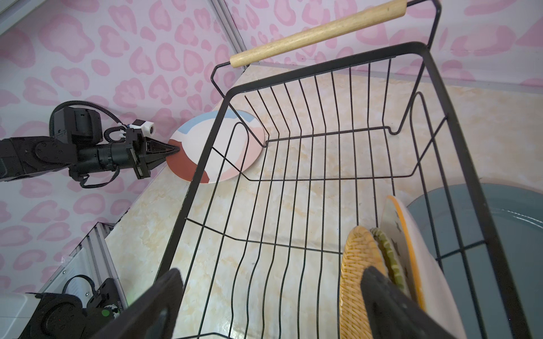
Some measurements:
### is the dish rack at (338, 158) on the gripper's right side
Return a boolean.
True

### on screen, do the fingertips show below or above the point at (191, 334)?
Above.

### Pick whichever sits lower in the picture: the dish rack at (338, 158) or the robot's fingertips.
The robot's fingertips.

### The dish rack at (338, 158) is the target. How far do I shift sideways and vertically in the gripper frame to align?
Right 5.6 inches; down 2.5 inches.

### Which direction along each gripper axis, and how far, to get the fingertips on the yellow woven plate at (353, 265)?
Right 3.3 inches; down 2.9 inches; forward 2.6 inches.

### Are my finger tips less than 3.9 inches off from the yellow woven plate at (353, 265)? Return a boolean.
False

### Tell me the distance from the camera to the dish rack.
Approx. 15.0 inches.

